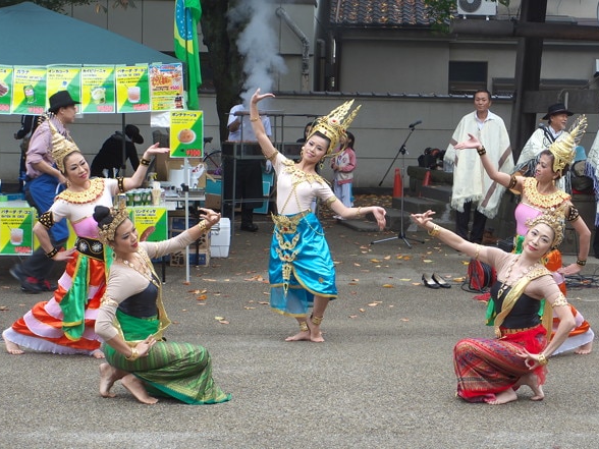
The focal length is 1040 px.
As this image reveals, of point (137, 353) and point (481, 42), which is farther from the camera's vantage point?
point (481, 42)

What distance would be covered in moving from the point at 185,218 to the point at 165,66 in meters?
1.58

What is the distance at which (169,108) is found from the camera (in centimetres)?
1061

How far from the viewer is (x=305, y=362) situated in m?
6.98

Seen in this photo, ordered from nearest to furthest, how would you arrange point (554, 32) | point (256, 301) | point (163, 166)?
point (256, 301) → point (163, 166) → point (554, 32)

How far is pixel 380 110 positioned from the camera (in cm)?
2023

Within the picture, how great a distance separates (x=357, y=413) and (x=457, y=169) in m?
7.37

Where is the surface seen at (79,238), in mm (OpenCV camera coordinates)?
(-1527, 99, 7251)

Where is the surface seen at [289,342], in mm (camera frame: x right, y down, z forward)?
(-71, 873, 7692)

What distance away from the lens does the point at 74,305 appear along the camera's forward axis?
7.15 meters

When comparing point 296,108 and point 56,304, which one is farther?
point 296,108

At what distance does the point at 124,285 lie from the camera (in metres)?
5.73

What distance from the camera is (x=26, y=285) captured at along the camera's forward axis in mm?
9539

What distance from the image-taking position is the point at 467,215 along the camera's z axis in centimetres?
1255

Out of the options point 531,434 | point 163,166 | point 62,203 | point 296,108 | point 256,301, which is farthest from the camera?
point 296,108

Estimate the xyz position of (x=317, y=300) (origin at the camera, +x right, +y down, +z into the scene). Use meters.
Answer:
(0.13, 0.56, 7.59)

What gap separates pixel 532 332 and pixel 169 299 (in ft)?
14.0

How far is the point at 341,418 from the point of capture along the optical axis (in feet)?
18.5

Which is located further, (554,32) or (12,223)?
(554,32)

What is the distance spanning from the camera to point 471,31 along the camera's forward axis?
13.5 meters

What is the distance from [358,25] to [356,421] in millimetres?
17072

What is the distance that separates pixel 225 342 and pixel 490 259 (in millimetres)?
2353

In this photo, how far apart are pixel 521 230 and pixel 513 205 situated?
17.4 ft
